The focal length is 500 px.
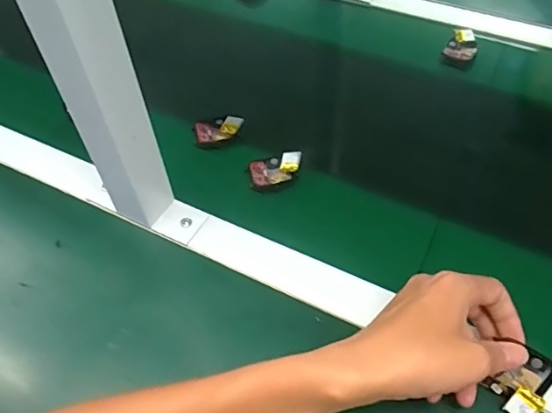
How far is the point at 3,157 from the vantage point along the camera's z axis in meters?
1.107

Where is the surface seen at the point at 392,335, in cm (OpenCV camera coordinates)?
(7.1, 7.8, 30.2)

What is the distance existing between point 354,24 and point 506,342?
51.7 cm

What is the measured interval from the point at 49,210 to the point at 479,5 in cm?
63.6

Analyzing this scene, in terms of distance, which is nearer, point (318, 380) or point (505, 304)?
point (318, 380)

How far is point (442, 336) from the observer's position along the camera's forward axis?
0.299 meters

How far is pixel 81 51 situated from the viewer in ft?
1.032

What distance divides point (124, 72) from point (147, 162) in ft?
0.294

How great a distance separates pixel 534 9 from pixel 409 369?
0.627 metres

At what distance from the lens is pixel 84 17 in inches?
12.00

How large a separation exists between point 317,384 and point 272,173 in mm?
250

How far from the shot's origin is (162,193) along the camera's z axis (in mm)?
460

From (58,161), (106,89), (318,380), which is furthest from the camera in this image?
(58,161)

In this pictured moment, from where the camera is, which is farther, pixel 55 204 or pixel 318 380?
pixel 55 204

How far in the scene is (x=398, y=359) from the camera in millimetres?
291

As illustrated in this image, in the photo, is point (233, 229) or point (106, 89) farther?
point (233, 229)

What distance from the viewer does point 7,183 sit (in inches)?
19.94

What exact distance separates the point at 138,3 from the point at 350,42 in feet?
1.141

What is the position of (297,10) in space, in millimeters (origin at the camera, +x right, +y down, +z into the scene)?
(30, -279, 708)

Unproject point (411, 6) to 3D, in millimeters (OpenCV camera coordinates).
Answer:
(186, -275, 685)

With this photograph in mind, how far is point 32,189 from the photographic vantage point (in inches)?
19.62

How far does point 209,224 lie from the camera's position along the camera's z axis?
0.458 meters

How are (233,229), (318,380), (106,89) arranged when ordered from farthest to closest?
(233,229) → (106,89) → (318,380)
